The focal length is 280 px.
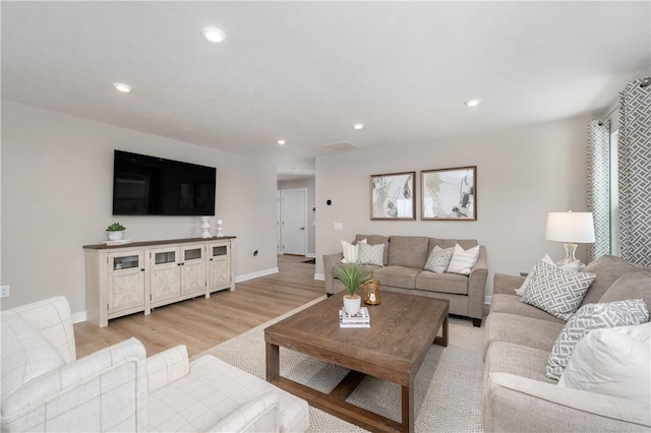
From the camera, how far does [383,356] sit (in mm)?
1564

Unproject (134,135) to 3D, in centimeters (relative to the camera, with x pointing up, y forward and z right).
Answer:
(107, 374, -252)

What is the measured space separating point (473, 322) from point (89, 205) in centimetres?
462

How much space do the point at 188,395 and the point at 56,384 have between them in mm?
715

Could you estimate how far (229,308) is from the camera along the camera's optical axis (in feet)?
12.0

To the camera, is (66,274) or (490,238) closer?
(66,274)

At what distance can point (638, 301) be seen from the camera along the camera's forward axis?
4.23 ft

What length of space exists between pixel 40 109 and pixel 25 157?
53cm

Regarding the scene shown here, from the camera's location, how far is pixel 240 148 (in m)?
4.73

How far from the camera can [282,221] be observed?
29.4ft

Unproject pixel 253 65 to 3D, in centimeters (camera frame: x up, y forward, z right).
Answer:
(114, 214, -54)

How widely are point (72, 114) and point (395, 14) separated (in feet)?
11.7

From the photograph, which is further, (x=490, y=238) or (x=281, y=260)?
(x=281, y=260)

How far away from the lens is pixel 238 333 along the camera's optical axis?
9.39 ft

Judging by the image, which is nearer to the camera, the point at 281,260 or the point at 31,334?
the point at 31,334

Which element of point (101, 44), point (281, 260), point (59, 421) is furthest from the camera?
point (281, 260)

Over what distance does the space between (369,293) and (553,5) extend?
7.24ft

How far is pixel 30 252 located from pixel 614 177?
239 inches

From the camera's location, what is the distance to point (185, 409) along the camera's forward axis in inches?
43.5

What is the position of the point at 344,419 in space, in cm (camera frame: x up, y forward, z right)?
(-119, 166, 11)

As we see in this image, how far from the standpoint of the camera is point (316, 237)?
209 inches

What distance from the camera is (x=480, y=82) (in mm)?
2420

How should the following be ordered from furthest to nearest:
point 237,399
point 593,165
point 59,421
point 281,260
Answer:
point 281,260 → point 593,165 → point 237,399 → point 59,421
